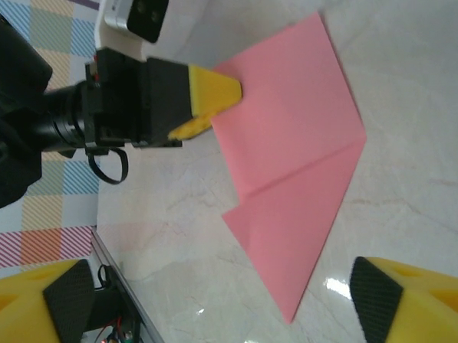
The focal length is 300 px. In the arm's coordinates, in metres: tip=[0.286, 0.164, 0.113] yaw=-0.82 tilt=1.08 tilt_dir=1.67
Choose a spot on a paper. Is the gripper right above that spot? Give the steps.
Paper: pixel (292, 139)
Spot straight below the gripper: (394, 240)
Gap right in the picture ≈ -0.056 m
Gap up in the picture ≈ 0.059 m
Picture right, in the arm's axes = (cos(yaw), sin(yaw)) = (cos(-0.82), sin(-0.82)) = (0.682, -0.731)
Picture up, in the arm's axes = (-sin(yaw), cos(yaw)) = (0.731, 0.682)
Move = gap right × picture right + gap up × picture up = -0.056 × (0.682, -0.731) + 0.059 × (0.731, 0.682) = (0.005, 0.081) m
Goal = tip + move = (0.286, 0.164) + (0.005, 0.081) = (0.291, 0.245) m
Distance to move = √(0.005² + 0.081²) = 0.081 m
Lined up (within 0.02 m)? 0.081 ≥ 0.02, so no
